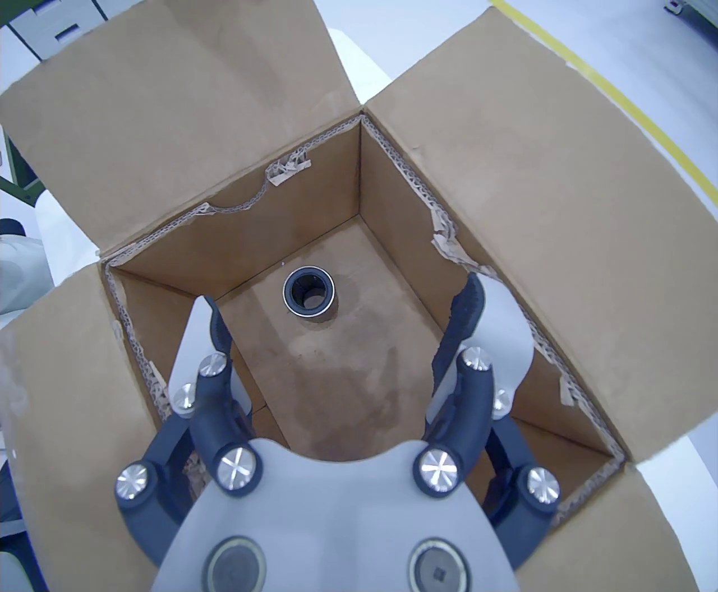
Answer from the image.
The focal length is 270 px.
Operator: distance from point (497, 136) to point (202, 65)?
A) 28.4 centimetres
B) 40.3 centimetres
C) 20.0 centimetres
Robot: C) 20.0 centimetres
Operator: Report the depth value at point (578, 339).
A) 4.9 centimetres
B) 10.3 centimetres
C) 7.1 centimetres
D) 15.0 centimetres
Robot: D) 15.0 centimetres
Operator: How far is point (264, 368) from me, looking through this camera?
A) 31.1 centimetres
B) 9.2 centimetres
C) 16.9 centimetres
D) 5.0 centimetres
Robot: A) 31.1 centimetres
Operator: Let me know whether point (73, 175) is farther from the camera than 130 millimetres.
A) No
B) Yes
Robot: B) Yes
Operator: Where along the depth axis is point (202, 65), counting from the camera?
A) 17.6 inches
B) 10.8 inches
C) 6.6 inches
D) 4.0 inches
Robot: C) 6.6 inches
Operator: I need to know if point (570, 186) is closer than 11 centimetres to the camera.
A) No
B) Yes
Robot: A) No
